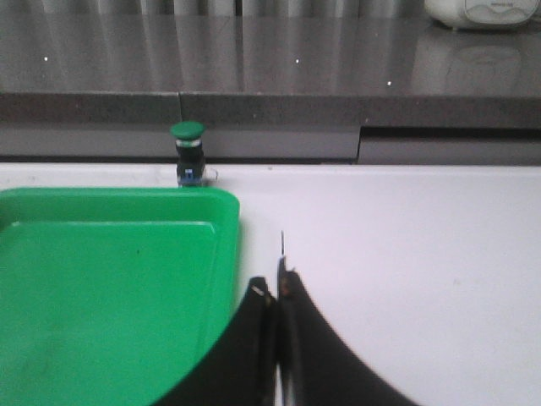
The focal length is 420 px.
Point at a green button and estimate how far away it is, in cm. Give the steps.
Location: (187, 130)
Endpoints: (170, 130), (204, 130)
Size in the image = 204 - 170 = 34 px
Physical size ≈ 3.7 cm
Depth = focal length * physical size / size in the image = 420 * 3.7 / 34 = 45.7 cm
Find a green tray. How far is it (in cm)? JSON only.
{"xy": [117, 277], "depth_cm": 36.1}
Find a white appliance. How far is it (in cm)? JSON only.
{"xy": [487, 14], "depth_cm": 82.8}
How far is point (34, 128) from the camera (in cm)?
53.0
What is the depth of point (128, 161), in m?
0.558
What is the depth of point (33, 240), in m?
0.404
